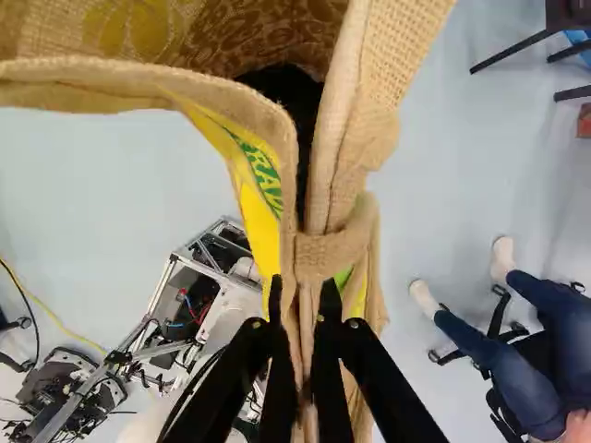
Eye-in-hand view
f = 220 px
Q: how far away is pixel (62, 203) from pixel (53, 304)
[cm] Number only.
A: 66.0
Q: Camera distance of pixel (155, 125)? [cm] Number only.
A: 105.6
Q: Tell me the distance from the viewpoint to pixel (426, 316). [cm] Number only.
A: 144.9
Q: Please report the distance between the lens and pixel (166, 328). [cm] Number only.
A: 80.6
